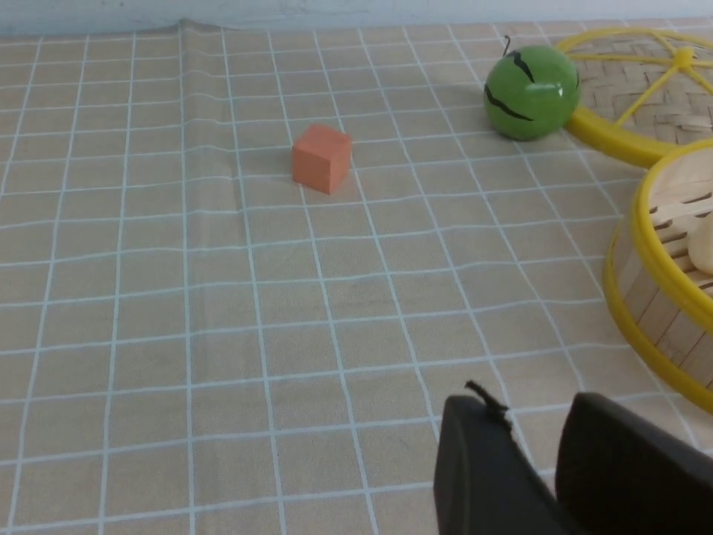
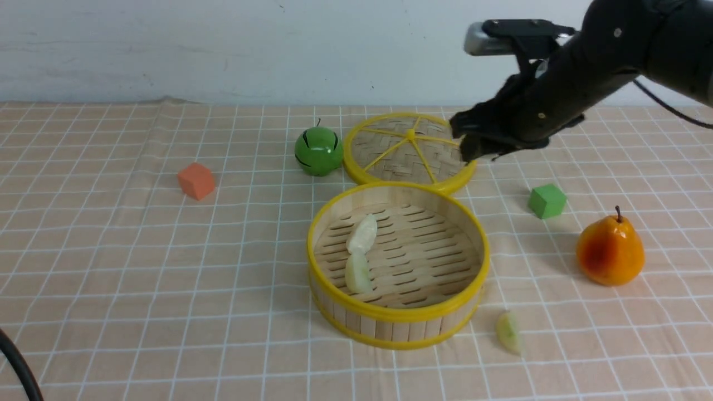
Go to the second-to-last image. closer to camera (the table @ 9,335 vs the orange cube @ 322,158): table
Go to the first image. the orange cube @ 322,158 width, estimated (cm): 5
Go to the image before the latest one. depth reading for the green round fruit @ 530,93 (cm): 54
